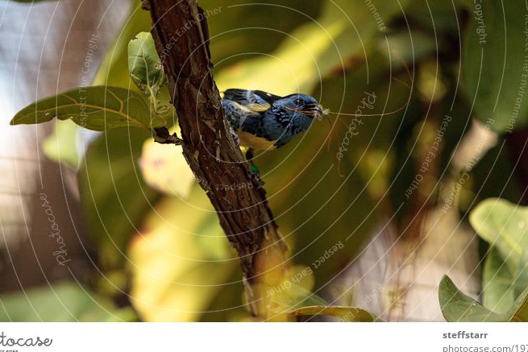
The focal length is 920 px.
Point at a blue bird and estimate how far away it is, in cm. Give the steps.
Position in the image: (268, 118)
Opposite edges: (226, 118), (327, 112)
Size in pixels = sqrt((327 - 226)**2 + (118 - 112)**2) = 101 px
Actual size ~ 8.5 cm
Depth = focal length * actual size / size in pixels = 920 * 8.5 / 101 = 77.4 cm
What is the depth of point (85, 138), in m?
0.832
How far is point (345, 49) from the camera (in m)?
0.855
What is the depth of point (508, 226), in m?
0.878
